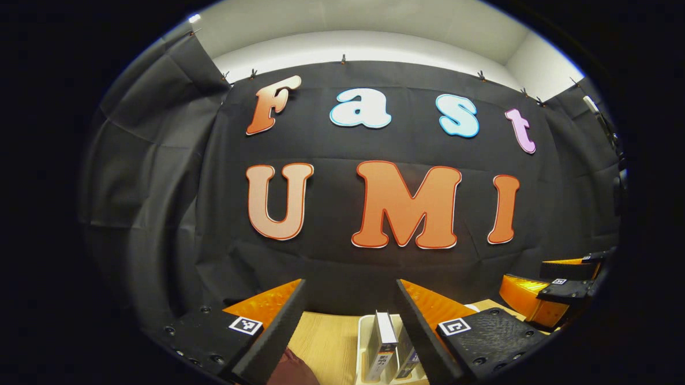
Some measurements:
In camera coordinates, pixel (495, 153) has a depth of 0.558 meters.
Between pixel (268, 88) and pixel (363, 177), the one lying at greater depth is pixel (268, 88).
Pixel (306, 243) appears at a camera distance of 0.649 meters.
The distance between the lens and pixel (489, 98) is 0.627 meters.
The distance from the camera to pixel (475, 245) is 0.496 meters.
